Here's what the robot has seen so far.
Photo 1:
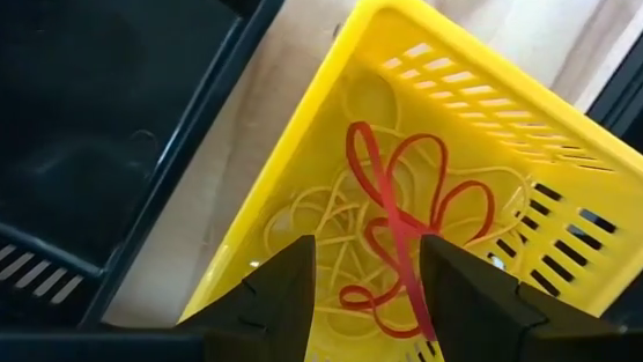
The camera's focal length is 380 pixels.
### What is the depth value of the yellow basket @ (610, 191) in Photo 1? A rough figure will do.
The camera is 115 millimetres from the yellow basket @ (610, 191) in Photo 1.

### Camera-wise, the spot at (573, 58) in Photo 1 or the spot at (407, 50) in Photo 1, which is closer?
The spot at (407, 50) in Photo 1 is closer to the camera.

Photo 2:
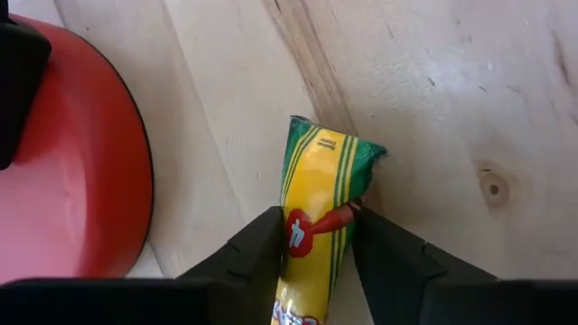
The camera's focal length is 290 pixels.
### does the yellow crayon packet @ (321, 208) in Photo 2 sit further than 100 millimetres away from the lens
Nope.

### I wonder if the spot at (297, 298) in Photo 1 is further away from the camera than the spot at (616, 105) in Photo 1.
Nope.

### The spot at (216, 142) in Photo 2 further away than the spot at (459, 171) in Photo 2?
Yep.

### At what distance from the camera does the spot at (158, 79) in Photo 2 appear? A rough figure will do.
Its depth is about 125 millimetres.

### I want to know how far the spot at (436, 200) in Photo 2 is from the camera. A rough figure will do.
Depth: 97 millimetres.

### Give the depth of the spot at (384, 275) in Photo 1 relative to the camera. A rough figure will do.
About 163 millimetres.

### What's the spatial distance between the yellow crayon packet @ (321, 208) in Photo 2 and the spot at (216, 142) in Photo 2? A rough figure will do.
Just about 58 millimetres.

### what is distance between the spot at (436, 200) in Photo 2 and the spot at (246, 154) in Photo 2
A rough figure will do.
Just about 71 millimetres.

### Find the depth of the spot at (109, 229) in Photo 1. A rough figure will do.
158 millimetres.

